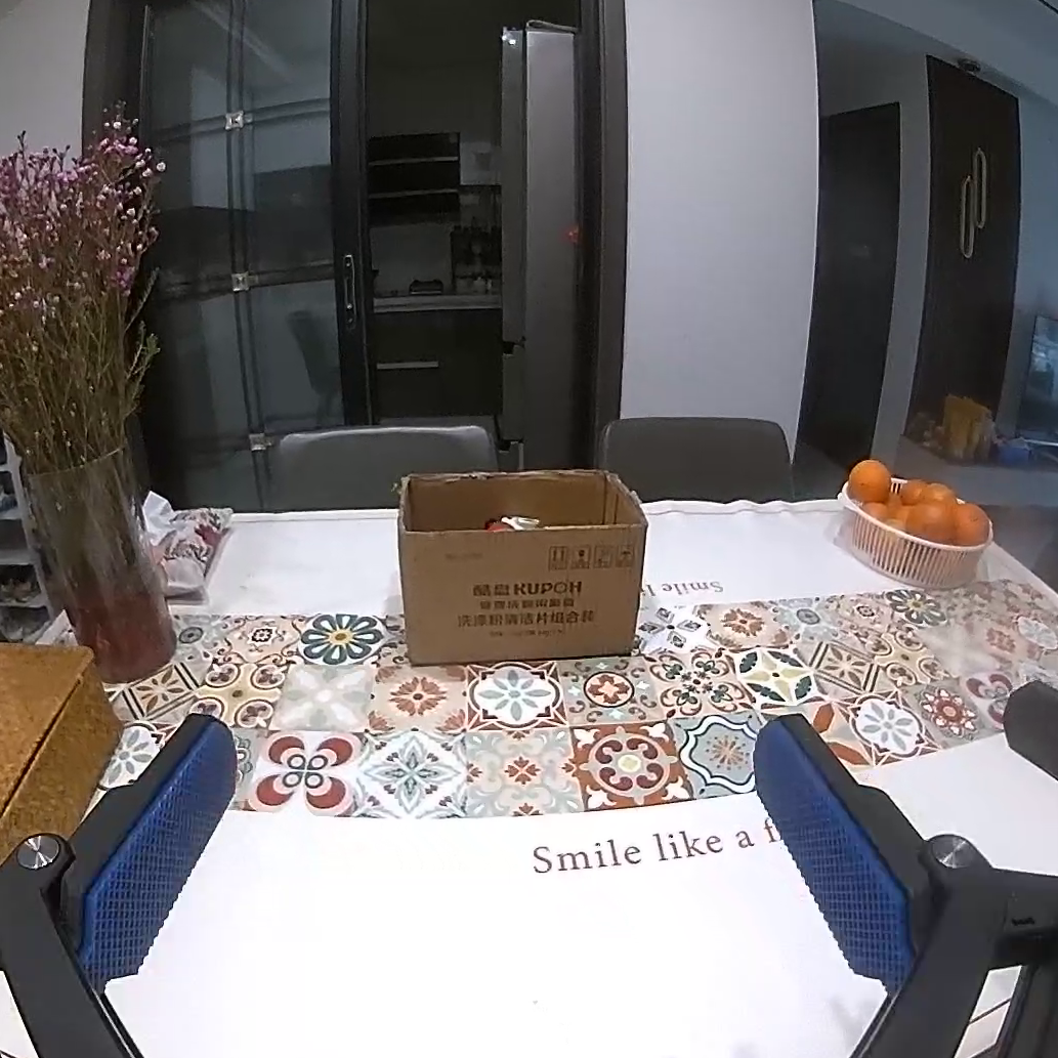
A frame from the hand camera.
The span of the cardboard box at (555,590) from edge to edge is 0.228 m.
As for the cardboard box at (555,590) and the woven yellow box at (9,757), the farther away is the cardboard box.
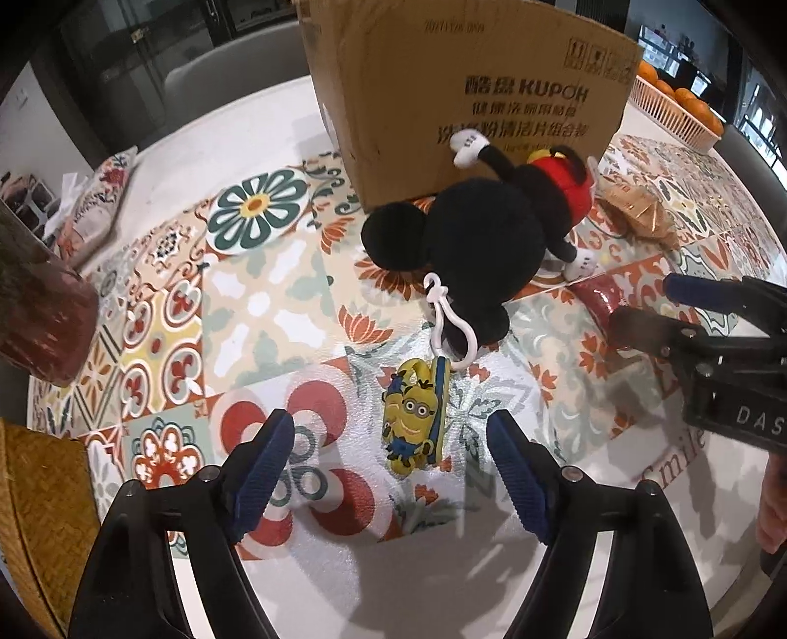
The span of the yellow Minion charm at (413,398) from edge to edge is 0.028 m.
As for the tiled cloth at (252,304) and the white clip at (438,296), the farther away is the tiled cloth.
